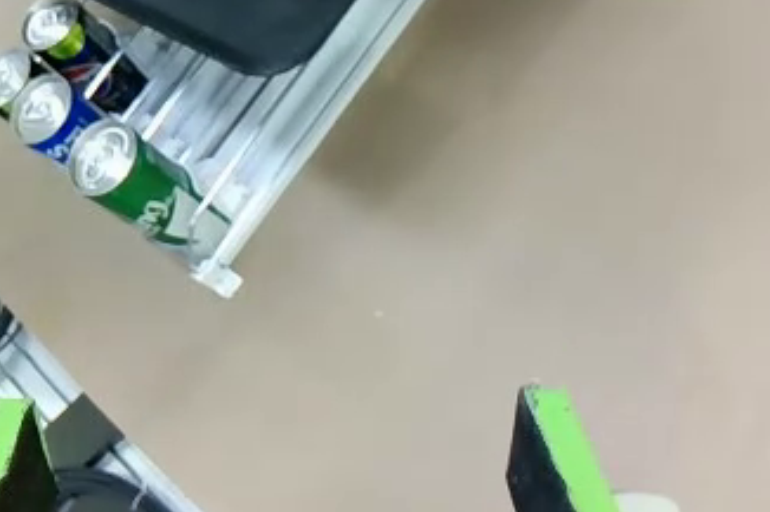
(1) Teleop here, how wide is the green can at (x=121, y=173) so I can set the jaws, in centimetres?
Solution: Something like 4.6 cm.
